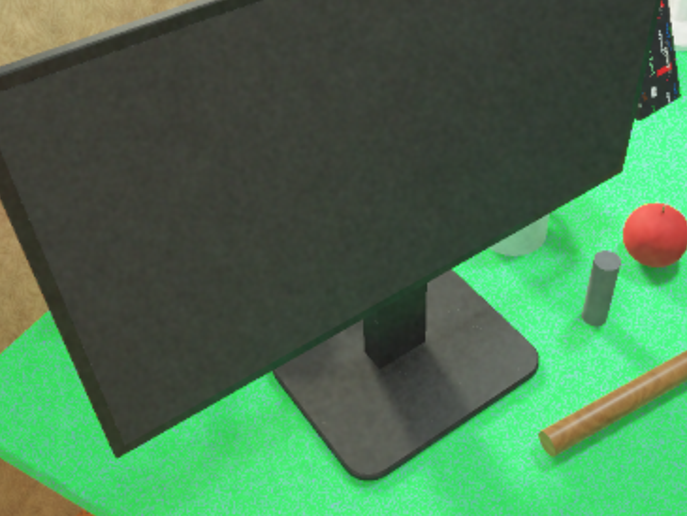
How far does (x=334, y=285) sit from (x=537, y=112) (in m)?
0.221

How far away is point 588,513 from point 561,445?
0.059 metres

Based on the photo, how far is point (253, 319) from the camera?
2.170 ft

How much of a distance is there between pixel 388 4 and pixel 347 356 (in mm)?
395

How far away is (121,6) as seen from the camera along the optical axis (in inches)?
43.94

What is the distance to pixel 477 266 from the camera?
92.9cm

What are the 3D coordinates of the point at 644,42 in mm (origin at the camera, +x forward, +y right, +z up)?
(739, 264, 189)

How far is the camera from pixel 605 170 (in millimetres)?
835

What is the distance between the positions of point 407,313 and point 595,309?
19.5cm

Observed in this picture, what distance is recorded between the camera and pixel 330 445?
782 millimetres

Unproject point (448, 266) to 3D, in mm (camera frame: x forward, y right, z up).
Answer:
(776, 94, -8)

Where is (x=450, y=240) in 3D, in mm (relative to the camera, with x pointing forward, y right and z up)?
(751, 93, 15)

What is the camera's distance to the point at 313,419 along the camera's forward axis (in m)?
0.801

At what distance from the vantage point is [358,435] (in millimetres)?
786

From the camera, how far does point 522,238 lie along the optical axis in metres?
0.917

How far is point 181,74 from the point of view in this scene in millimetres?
492
